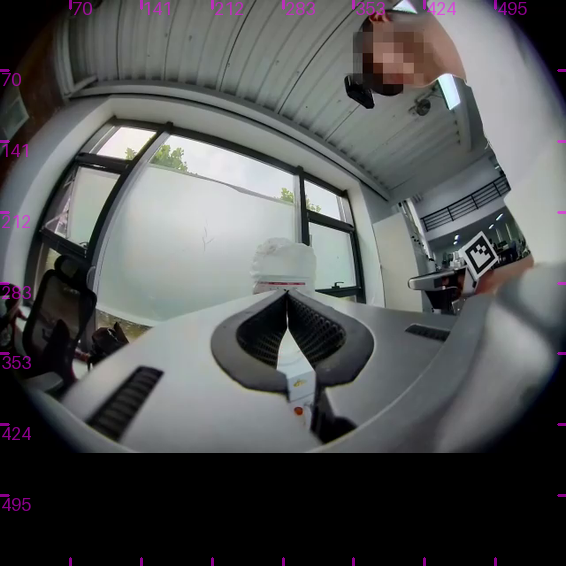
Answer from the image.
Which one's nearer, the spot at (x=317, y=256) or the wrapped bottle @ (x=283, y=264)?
Of the spot at (x=317, y=256) and the wrapped bottle @ (x=283, y=264), the shallower in depth is the wrapped bottle @ (x=283, y=264).

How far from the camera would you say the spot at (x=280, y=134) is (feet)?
The camera is separated from the spot at (x=280, y=134) by 4 ft.

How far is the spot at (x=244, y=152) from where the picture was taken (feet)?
In camera coordinates, the spot at (x=244, y=152) has a depth of 5 ft.

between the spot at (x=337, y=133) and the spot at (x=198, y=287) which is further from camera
Between the spot at (x=337, y=133) and the spot at (x=198, y=287), the more distant from the lens is the spot at (x=337, y=133).

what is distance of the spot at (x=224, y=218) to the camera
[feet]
The distance from the camera to the spot at (x=224, y=218) is 3 ft.

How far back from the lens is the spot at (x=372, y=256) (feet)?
Relative to the camera, the spot at (x=372, y=256) sits at a depth of 5 ft.

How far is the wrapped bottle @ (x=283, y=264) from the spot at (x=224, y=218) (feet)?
The vector from the wrapped bottle @ (x=283, y=264) to the spot at (x=224, y=218) has a length of 3 ft.

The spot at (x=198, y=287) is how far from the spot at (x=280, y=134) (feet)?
Going straight from the spot at (x=280, y=134) to the spot at (x=198, y=287) covers 5 ft.

